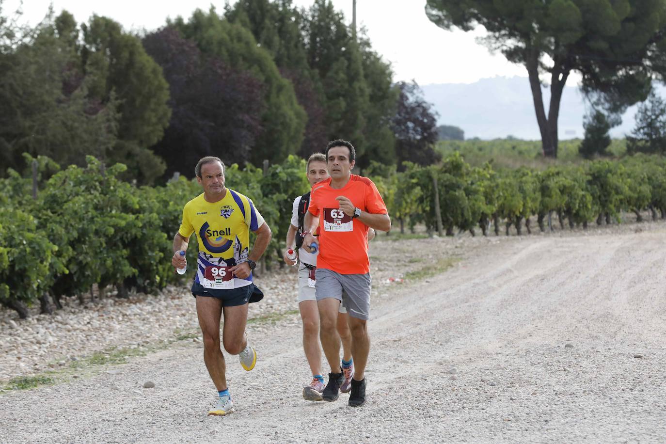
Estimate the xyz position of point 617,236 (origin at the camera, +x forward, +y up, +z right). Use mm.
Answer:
(45146, -374, 7445)

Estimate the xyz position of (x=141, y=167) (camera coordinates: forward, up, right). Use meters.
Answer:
(72.62, 2.27, -8.06)

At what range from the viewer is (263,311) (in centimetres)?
2421

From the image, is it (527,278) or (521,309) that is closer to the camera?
(521,309)

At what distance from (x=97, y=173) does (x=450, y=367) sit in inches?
482

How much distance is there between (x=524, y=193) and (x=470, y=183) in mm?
3076

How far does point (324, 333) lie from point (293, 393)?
49.8 inches

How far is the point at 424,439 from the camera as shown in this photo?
407 inches

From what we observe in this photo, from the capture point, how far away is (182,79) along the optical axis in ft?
260

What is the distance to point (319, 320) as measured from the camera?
13136mm

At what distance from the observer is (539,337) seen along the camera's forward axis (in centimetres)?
1785

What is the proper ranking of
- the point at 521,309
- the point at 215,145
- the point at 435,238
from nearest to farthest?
1. the point at 521,309
2. the point at 435,238
3. the point at 215,145

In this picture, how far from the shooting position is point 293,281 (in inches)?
1208

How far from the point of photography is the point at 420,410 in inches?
463

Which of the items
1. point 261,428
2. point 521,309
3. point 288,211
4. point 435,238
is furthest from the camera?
point 435,238

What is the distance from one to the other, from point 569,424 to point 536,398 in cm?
144

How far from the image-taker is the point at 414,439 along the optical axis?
1035cm

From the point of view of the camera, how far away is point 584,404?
11.8 meters

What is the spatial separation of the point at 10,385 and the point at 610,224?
4702 centimetres

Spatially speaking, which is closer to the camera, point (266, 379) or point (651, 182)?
point (266, 379)

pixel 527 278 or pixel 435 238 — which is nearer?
pixel 527 278

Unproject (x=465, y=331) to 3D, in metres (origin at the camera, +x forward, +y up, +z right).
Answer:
(19.07, -1.21, 1.46)

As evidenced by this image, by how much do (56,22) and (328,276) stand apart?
61546mm
